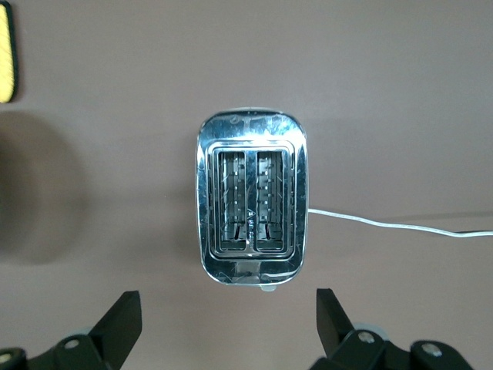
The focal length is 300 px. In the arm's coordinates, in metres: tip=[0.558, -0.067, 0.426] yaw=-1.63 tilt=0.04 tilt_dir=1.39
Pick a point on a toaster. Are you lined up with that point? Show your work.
Toaster: at (252, 207)
Going straight down, the gripper lands at: (246, 209)
Error right in the picture: about 0.008 m
Error up in the picture: about 0.002 m
Picture right, in the arm's axes = (cos(yaw), sin(yaw)) = (cos(-1.63), sin(-1.63)) = (-0.059, -0.998)
Picture up, in the arm's axes = (-sin(yaw), cos(yaw)) = (0.998, -0.059)
Move = error right * picture right + error up * picture up = 0.008 * (-0.059, -0.998) + 0.002 * (0.998, -0.059) = (0.002, -0.008) m
New position = tip + move = (0.558, -0.067) + (0.002, -0.008) = (0.560, -0.075) m
Distance to move = sqrt(0.002^2 + (-0.008)^2) = 0.008 m
Lined up (within 0.02 m)? 0.008 < 0.02, so yes
